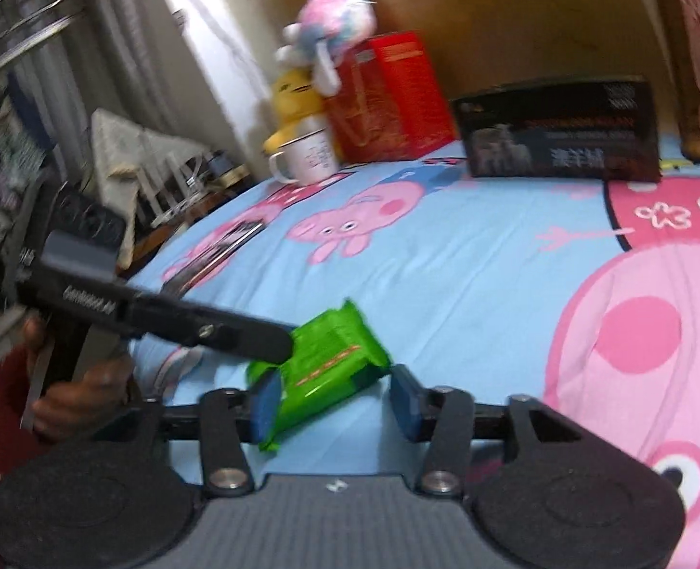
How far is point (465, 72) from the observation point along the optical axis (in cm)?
45.4

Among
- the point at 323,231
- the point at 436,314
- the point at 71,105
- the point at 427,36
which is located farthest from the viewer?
the point at 71,105

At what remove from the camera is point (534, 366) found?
12.8 cm

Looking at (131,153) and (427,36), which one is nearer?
(427,36)

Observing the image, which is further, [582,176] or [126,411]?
[582,176]

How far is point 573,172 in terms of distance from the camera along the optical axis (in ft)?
0.80

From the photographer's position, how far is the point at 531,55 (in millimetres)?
359

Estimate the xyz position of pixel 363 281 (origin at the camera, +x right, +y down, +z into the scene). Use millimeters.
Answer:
(9, -2, 242)

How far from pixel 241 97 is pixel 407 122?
1.837 ft

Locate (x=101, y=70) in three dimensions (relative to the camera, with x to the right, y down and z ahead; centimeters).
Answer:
(-117.5, -104.2, 118.2)

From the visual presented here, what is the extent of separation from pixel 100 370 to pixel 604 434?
239 millimetres

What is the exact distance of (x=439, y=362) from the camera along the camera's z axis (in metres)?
0.15

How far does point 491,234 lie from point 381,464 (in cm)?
16.8

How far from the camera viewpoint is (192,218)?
0.83 meters

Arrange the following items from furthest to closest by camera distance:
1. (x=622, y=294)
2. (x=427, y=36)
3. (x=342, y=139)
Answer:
(x=342, y=139) > (x=427, y=36) > (x=622, y=294)

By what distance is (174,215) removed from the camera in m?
0.81

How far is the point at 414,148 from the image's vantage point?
1.610 ft

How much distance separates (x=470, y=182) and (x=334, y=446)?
276mm

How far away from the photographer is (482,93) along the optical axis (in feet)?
0.89

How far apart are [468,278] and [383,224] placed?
0.432 ft

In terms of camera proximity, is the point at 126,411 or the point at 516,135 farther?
the point at 516,135

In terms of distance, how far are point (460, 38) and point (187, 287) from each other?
51.2 centimetres

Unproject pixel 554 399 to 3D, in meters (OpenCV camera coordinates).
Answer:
(0.076, 0.042, 0.111)
